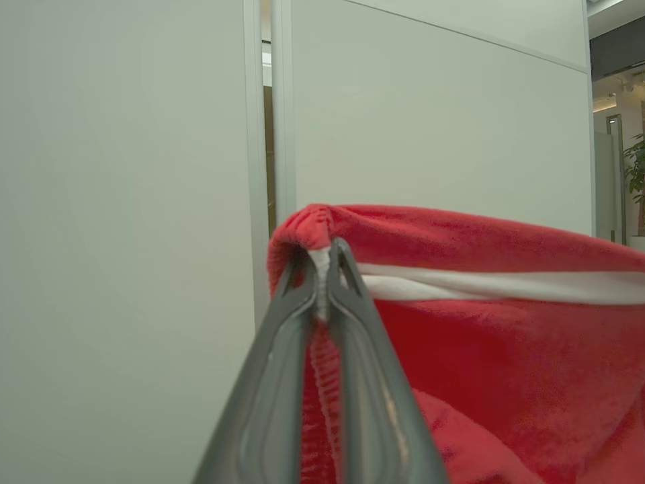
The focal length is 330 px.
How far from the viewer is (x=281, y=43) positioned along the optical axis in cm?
55.8

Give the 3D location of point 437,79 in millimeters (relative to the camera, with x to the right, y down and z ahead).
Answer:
(256, -364, 726)

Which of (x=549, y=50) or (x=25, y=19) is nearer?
(x=25, y=19)

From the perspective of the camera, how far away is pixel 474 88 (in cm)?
78.0

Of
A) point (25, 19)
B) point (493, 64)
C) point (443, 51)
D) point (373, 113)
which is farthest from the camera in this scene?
point (493, 64)

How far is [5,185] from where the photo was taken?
406 mm

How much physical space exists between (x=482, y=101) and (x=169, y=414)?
0.925 metres

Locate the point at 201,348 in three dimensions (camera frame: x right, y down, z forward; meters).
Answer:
(-0.198, 0.175, 0.535)

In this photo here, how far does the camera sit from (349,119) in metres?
0.635

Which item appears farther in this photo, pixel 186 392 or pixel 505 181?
pixel 505 181

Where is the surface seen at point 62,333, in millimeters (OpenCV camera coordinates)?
(-371, 132, 448)

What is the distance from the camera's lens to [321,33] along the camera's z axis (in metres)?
0.598

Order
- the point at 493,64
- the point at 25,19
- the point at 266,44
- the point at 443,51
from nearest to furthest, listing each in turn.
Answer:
the point at 25,19, the point at 266,44, the point at 443,51, the point at 493,64

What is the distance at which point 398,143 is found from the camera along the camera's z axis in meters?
0.688

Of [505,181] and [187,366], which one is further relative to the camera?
[505,181]

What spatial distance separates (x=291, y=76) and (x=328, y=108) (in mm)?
89

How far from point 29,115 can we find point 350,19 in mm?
565

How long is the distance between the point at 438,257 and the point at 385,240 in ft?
0.082

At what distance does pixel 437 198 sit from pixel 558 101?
555 mm

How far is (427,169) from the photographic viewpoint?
0.726 meters

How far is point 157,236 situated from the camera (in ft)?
1.622

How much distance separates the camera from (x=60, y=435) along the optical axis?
451mm

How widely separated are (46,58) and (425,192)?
0.698 meters
